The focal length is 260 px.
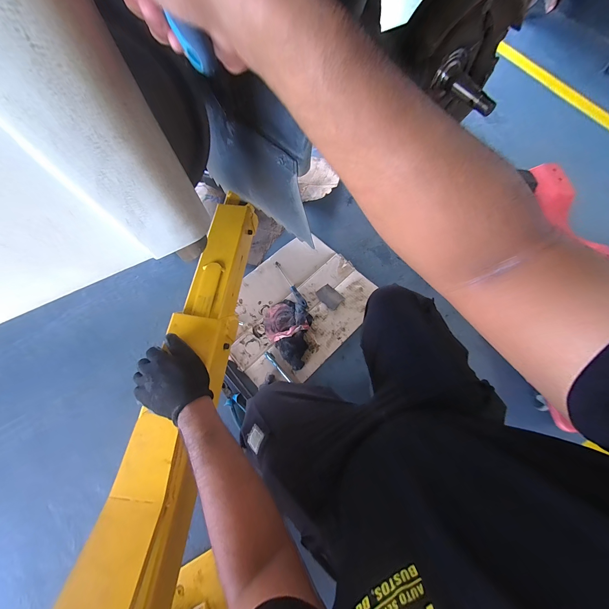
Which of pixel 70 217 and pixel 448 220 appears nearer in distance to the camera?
pixel 448 220

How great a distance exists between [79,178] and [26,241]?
97 millimetres

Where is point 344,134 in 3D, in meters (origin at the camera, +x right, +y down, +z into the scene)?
(0.025, -0.105, 0.160)

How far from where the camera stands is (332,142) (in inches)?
6.62

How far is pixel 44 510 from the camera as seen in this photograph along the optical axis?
0.734m

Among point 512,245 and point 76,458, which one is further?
point 76,458

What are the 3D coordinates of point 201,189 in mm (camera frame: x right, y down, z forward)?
(-468, -522, 1169)

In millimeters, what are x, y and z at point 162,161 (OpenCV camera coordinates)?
(-141, -142, 256)

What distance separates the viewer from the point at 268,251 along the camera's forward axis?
1.075 m

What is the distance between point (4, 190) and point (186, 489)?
44.8 cm

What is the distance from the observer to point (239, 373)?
2.851 ft

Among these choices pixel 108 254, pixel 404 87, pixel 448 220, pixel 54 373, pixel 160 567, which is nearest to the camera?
pixel 404 87

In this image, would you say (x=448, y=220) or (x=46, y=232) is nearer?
(x=448, y=220)

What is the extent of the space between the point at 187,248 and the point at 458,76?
65.7cm

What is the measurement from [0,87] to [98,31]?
7.3cm

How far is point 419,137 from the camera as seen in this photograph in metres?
0.155

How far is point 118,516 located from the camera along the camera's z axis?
0.362 metres

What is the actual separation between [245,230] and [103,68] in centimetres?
44.9

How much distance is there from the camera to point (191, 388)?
1.324 feet

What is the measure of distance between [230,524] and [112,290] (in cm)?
101.4

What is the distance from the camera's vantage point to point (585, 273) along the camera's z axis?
176 millimetres

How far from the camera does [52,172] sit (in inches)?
8.46

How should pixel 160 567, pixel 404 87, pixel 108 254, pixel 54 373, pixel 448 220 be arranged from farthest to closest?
pixel 54 373
pixel 160 567
pixel 108 254
pixel 448 220
pixel 404 87
